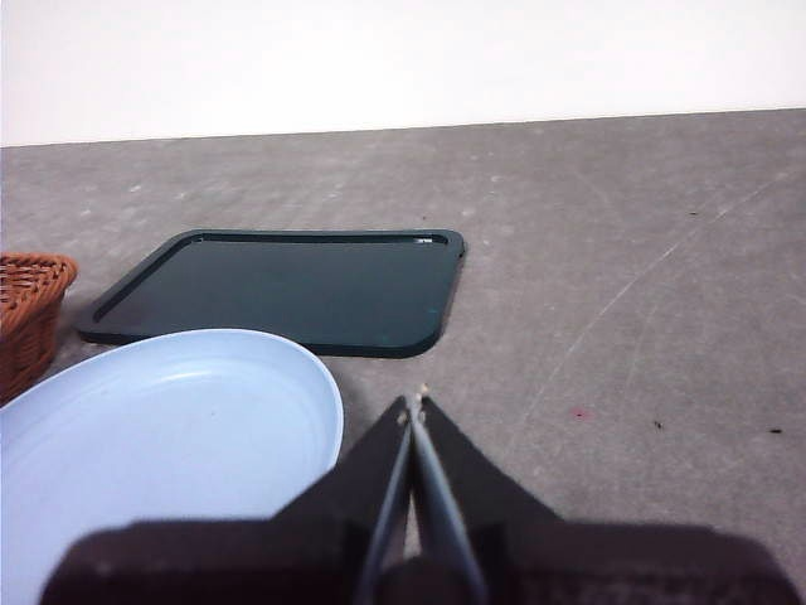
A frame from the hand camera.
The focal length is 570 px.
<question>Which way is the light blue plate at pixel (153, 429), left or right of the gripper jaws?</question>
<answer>Confirmed: left.</answer>
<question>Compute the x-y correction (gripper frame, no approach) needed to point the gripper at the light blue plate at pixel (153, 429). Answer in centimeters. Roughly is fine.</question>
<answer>Shift 15 centimeters left and 11 centimeters down.</answer>
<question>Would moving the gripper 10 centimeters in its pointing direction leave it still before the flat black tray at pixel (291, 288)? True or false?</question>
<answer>true</answer>
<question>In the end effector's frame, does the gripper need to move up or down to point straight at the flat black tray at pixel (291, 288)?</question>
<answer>It's down in the gripper's frame.</answer>
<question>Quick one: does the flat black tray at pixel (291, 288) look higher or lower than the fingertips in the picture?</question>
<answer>The flat black tray at pixel (291, 288) is higher in the picture.</answer>
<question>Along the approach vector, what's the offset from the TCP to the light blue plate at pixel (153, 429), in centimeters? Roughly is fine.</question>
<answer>Around 17 centimeters forward.</answer>
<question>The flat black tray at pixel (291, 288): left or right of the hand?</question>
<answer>The flat black tray at pixel (291, 288)? left.</answer>
